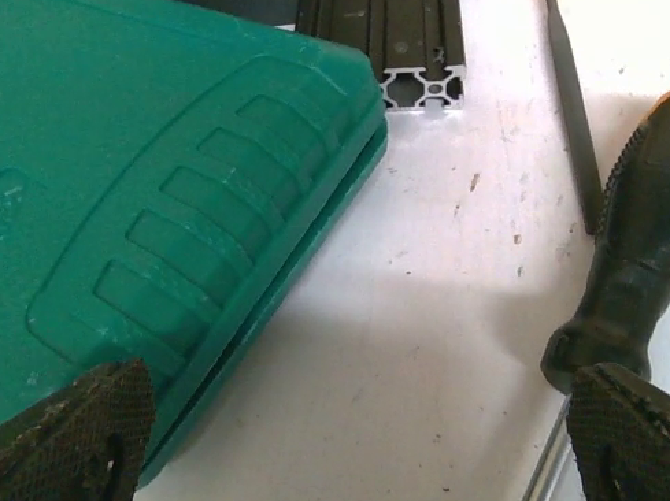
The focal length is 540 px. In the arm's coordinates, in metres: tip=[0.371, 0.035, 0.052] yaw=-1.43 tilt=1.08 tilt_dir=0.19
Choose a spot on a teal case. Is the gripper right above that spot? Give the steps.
Teal case: pixel (139, 160)
Where the gripper would land: (383, 448)
Offset right in the picture ≈ -0.055 m
Offset up in the picture ≈ 0.055 m
Picture right, in the arm's axes = (cos(yaw), sin(yaw)) = (cos(-1.43), sin(-1.43)) = (0.140, -0.990)
Picture up, in the arm's axes = (-sin(yaw), cos(yaw)) = (0.990, 0.140)
Move = offset right * picture right + offset up * picture up = -0.055 * (0.140, -0.990) + 0.055 * (0.990, 0.140) = (0.047, 0.062) m
Target = tip + move = (0.371, 0.035) + (0.047, 0.062) = (0.418, 0.097) m
Distance to move = sqrt(0.047^2 + 0.062^2) = 0.078 m
Lined up (within 0.02 m)? 0.078 >= 0.02, so no
